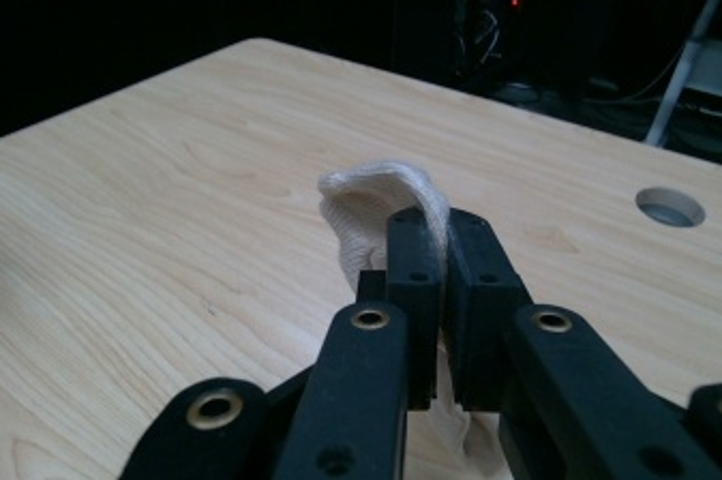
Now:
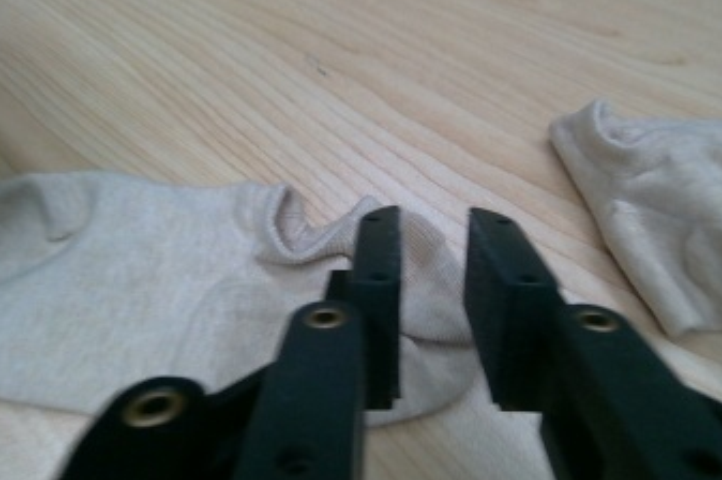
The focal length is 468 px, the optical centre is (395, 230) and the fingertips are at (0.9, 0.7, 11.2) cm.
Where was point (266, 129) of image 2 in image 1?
[164, 367]
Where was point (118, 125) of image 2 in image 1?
[51, 372]
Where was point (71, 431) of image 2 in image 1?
out of view
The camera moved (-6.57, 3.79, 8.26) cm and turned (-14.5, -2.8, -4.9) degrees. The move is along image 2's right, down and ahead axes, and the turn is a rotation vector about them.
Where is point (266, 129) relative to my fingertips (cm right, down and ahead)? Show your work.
Match in image 1: (164, 367)
Lens distortion: small
With the camera's turn undone = (164, 367) rotated by (14.5, 2.8, 4.9) degrees = (194, 225)
Disparity in y = 225 - 129 = 96 px
Pixels from centre = 225 - 230 = -5 px
Depth = (focal length × move down - pixels from centre × move ahead) / disparity = (468 × 3.79 - (-5) × 8.26) / 96 = (1773.72 - (-41.3)) / 96 = 1815.02 / 96 = 18.9 cm
Right of the camera = (x - centre x) × depth / focal length = (266 - 395) × 18.9 / 468 = -5.2 cm
Down from the camera = (y - centre y) × depth / focal length = (129 - 230) × 18.9 / 468 = -4.1 cm
Offset = (right, down, depth) - fingertips = (-5.2, -4.1, 18.9) - (0.9, 0.7, 11.2) = (-6.1, -4.8, 7.7) cm
Is that point where the fingertips would close? no
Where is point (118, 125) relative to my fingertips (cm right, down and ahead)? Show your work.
Match in image 1: (51, 372)
Lens distortion: small
With the camera's turn undone = (51, 372) rotated by (14.5, 2.8, 4.9) degrees = (91, 220)
Disparity in y = 220 - 125 = 95 px
Pixels from centre = 220 - 230 = -10 px
Depth = (focal length × move down - pixels from centre × move ahead) / disparity = (468 × 3.79 - (-10) × 8.26) / 95 = (1773.72 - (-82.6)) / 95 = 1856.32 / 95 = 19.5 cm
Right of the camera ≈ -11.7 cm
Down from the camera ≈ -4.5 cm
Offset = (right, down, depth) - fingertips = (-11.7, -4.5, 19.5) - (0.9, 0.7, 11.2) = (-12.6, -5.2, 8.3) cm
Is that point where the fingertips would close? no
